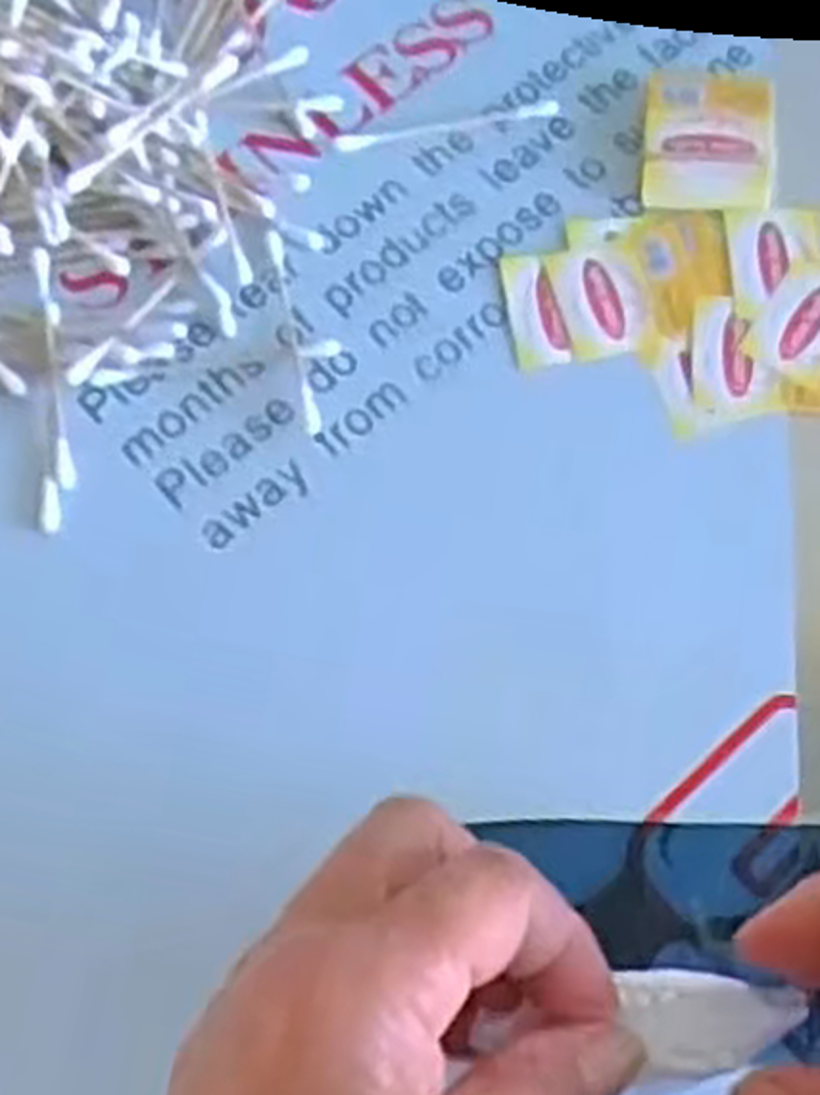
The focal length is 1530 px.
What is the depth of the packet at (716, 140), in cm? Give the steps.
Opposite edges: (708, 72), (708, 210)
Actual size ≈ 4.4 cm
Apparent size = 210 - 72 = 138 px
Distance from the camera = focal length * actual size / apparent size = 1530 * 4.4 / 138 = 48.8 cm
